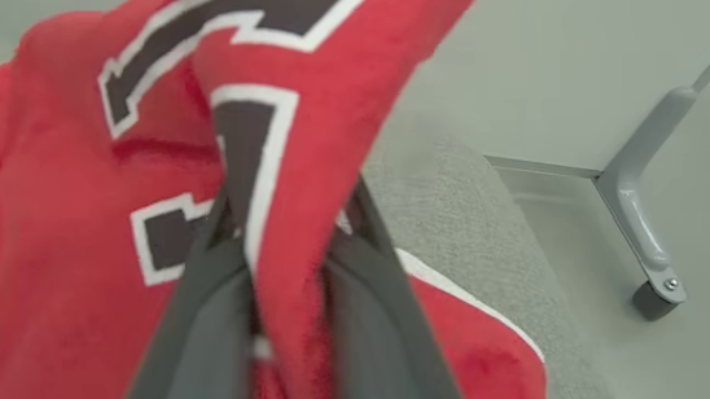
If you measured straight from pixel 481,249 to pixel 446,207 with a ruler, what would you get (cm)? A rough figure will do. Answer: 3 centimeters
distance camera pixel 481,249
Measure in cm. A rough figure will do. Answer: 33 centimeters
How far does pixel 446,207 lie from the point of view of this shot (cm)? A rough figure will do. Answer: 34 centimeters
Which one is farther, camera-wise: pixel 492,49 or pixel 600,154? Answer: pixel 600,154
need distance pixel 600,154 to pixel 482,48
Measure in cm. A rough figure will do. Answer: 28 centimeters
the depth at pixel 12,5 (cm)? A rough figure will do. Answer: 60 centimeters
